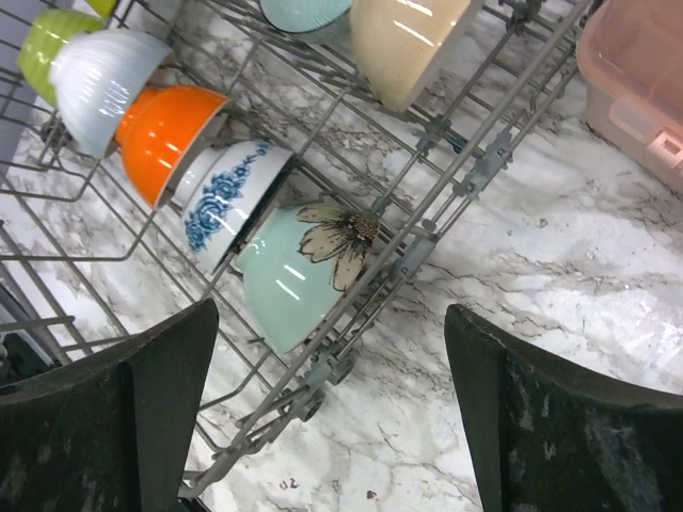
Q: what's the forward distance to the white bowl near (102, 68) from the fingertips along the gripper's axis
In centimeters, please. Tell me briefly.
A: 24.7 cm.
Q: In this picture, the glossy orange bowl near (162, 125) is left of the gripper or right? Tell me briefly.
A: Pretty sure it's left.
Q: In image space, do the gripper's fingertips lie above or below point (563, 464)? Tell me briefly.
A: The gripper's fingertips appear above point (563, 464) in the image.
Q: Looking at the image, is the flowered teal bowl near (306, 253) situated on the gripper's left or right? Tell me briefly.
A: That's left.
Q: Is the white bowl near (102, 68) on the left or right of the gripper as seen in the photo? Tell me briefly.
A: From what I can see, left.
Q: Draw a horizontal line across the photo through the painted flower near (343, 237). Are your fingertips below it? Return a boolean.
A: True.
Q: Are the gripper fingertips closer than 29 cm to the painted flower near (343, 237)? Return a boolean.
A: True
